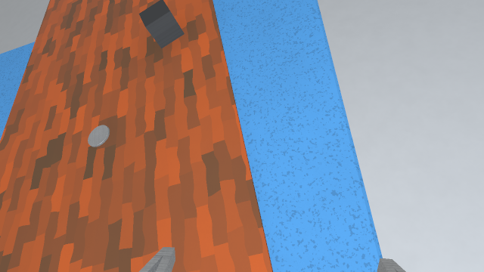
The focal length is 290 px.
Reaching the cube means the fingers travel 0.095 metres left, 0.092 metres up and 0.187 metres forward.
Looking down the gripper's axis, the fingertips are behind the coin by 0.133 metres.
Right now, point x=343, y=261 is 0.052 metres from the gripper tips.
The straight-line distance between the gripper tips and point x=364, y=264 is 0.057 metres.
